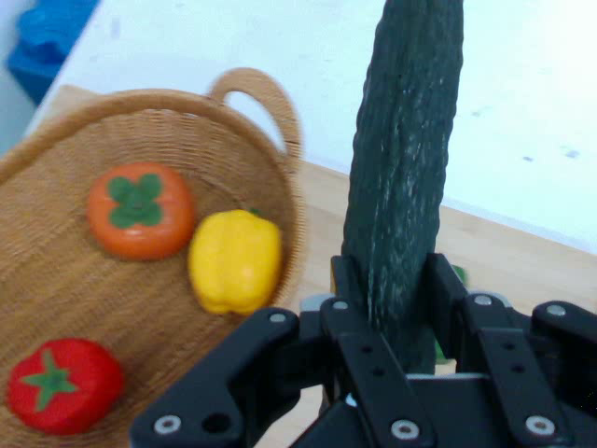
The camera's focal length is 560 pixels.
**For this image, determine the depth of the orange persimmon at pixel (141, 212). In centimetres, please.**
46.7 cm

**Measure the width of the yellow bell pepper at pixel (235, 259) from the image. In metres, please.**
0.075 m

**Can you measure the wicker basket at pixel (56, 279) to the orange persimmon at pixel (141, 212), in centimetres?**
11.7 cm

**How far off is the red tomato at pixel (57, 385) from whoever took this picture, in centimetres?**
41.6 cm

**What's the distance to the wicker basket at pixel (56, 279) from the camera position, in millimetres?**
514 mm

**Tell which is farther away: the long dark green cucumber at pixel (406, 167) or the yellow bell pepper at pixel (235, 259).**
The yellow bell pepper

